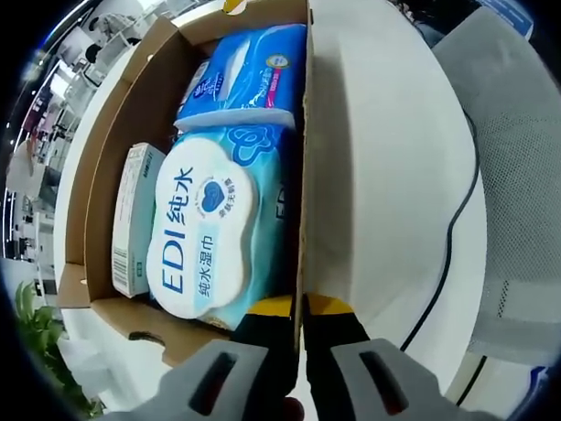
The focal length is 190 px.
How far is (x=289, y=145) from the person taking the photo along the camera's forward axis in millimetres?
114

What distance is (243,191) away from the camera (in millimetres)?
94

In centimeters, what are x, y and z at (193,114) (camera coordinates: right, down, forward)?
(-6.4, -6.8, 11.7)

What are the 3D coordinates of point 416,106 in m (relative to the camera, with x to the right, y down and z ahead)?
(0.136, -0.107, 0.139)

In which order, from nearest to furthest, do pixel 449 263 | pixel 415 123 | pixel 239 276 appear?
pixel 239 276 → pixel 449 263 → pixel 415 123

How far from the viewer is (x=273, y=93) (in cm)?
10.7

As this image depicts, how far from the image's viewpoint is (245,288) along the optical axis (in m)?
0.091

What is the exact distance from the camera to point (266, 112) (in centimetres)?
10.8

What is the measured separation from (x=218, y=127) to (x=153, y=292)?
11.7 cm

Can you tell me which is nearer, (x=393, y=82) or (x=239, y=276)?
(x=239, y=276)

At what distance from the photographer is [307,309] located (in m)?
0.081

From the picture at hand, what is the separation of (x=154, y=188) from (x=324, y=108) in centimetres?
16.0

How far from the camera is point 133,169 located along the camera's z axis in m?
0.111

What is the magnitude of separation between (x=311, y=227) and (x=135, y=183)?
135mm

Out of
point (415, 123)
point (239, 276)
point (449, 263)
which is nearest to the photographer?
point (239, 276)

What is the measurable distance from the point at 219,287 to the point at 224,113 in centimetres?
10.5

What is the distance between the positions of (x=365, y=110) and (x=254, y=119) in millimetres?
106

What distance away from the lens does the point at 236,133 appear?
11.3 centimetres

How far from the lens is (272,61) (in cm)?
11.0

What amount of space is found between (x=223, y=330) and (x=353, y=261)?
0.101 m

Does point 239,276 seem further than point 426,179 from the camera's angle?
No

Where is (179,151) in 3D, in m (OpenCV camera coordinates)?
(-0.064, -0.037, 0.106)

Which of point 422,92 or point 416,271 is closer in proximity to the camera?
point 416,271
